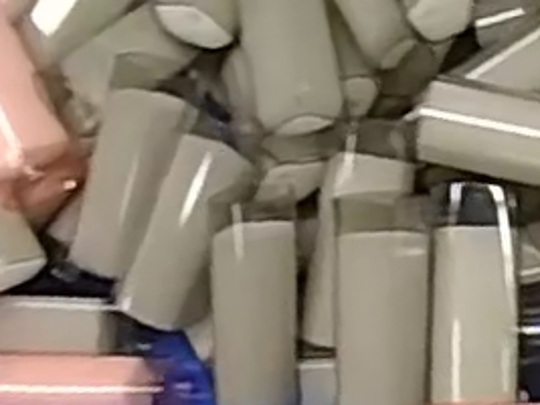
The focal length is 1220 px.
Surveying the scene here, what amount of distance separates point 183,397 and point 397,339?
7.5cm

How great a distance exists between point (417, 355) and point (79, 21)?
140 millimetres

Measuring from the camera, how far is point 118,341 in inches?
13.39

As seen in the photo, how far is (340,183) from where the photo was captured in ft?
1.02

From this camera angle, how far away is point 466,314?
30.3 cm

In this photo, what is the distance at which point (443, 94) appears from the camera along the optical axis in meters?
0.30

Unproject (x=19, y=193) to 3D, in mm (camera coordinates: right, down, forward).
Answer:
(-69, -3, 350)

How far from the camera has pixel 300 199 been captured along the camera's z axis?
0.31 m

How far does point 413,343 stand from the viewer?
30.2 cm

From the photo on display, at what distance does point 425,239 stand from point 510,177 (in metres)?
0.03

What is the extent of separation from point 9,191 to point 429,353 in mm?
127

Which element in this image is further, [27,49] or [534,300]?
[27,49]

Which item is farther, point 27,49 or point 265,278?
point 27,49

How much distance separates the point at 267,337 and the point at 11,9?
12.4 centimetres

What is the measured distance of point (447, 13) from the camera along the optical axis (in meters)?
0.30

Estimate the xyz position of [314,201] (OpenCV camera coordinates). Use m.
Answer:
(0.012, 0.000, 0.318)

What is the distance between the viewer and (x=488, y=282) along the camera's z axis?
30.5cm

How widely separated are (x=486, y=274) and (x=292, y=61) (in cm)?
7.5

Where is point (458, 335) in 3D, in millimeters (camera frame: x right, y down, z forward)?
(47, 33, 300)

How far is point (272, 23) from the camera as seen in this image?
0.33 m
